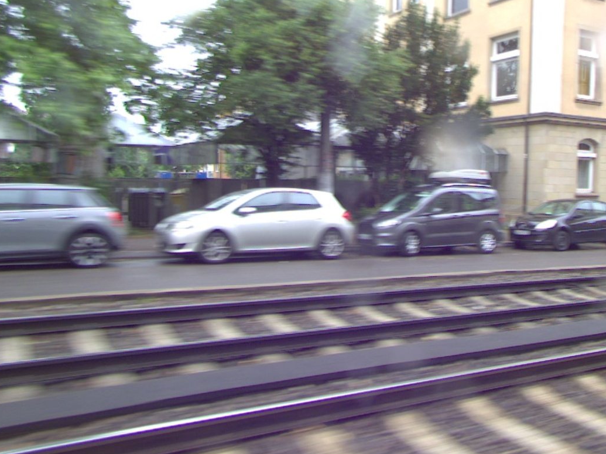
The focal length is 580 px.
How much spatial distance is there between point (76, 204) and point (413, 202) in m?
7.46

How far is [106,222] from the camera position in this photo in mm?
10732

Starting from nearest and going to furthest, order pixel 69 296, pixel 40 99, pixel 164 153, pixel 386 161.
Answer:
pixel 69 296, pixel 40 99, pixel 386 161, pixel 164 153

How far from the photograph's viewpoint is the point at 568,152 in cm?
2256

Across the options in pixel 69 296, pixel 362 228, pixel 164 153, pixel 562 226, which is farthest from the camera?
pixel 164 153

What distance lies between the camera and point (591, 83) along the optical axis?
76.4 feet

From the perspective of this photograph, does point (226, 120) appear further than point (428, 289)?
Yes

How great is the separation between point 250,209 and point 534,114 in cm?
1471

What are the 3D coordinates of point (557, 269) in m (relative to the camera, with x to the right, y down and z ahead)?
(4.65, 0.75, 10.20)

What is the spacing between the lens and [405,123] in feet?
62.4

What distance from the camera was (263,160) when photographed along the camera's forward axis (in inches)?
712

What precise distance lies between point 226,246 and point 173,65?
6950 mm

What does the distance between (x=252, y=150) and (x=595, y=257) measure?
10.3 m

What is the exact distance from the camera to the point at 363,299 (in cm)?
757

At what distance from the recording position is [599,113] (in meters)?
23.4

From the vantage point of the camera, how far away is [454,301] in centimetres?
772

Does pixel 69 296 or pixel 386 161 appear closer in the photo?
pixel 69 296

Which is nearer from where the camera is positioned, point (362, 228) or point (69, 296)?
point (69, 296)

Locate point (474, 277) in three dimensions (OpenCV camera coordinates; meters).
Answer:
(2.59, 0.74, 8.52)

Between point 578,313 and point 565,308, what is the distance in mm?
806

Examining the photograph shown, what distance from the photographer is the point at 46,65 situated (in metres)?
12.0

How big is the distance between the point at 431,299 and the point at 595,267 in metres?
5.14

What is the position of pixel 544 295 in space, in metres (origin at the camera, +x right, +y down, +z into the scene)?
(3.63, 0.98, 8.42)
